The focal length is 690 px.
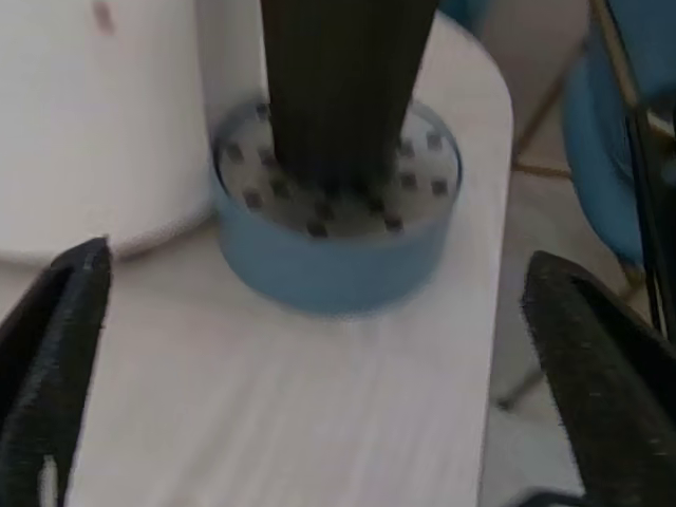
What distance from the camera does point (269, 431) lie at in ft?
0.939

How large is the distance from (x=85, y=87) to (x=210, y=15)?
6.5 cm

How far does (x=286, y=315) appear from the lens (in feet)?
1.082

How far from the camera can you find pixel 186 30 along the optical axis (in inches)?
10.88

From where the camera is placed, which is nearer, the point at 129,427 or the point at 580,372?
the point at 580,372

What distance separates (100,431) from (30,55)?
0.500 feet

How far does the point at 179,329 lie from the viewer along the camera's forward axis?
0.318 m

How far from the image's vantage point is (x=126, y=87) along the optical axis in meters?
0.269

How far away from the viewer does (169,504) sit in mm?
260

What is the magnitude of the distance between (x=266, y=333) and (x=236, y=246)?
0.143ft

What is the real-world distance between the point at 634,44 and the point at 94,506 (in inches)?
32.60

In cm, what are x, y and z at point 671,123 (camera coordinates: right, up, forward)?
(24.3, 9.5, 54.5)

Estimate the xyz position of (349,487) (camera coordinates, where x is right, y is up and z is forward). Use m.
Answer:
(0.004, -0.094, 0.273)

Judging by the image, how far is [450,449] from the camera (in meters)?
0.289

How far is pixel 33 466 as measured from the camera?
8.1 centimetres

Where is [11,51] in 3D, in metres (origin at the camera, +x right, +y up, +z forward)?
(-0.118, 0.073, 0.239)

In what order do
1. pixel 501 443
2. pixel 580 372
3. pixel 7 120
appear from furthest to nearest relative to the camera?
pixel 501 443, pixel 7 120, pixel 580 372

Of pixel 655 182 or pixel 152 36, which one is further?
pixel 655 182

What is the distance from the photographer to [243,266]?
12.94 inches

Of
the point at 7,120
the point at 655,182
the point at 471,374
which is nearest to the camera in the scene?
the point at 7,120

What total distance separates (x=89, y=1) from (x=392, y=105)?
12.6 cm

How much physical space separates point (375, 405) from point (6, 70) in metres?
0.200

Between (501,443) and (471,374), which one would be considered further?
(501,443)
